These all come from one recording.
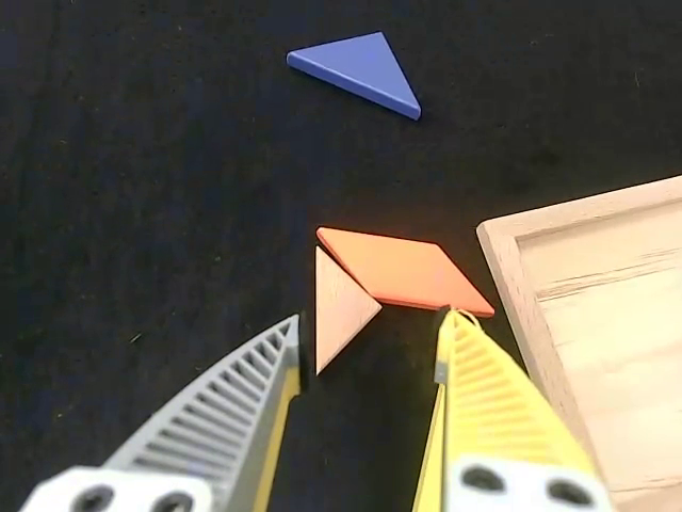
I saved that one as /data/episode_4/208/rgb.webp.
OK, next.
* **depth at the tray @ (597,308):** 7.7 in
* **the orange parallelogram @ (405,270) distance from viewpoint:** 7.4 in
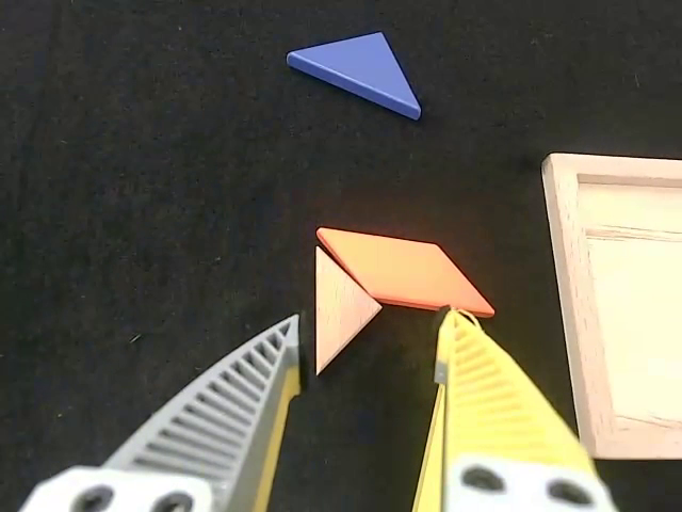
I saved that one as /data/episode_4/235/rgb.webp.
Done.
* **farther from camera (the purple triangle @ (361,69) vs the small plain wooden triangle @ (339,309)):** the purple triangle
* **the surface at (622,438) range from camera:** 7.0 in
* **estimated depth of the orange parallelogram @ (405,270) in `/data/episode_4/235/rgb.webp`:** 7.4 in
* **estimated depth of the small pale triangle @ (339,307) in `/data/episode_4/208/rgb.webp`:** 7.0 in
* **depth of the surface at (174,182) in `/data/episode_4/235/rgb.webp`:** 7.9 in
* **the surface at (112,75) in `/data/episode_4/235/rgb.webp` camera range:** 8.5 in
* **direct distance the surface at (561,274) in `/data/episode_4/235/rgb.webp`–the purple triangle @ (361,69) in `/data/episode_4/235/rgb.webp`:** 4.9 in
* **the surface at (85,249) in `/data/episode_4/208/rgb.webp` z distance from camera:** 7.4 in
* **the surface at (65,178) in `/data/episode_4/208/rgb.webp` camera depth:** 7.7 in
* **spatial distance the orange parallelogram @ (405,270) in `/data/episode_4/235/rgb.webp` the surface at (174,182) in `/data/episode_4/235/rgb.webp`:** 4.0 in
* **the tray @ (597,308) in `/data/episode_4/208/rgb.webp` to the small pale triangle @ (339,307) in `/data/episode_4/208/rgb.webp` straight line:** 4.2 in
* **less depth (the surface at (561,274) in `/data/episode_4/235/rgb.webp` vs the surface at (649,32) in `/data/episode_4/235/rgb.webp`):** the surface at (561,274) in `/data/episode_4/235/rgb.webp`
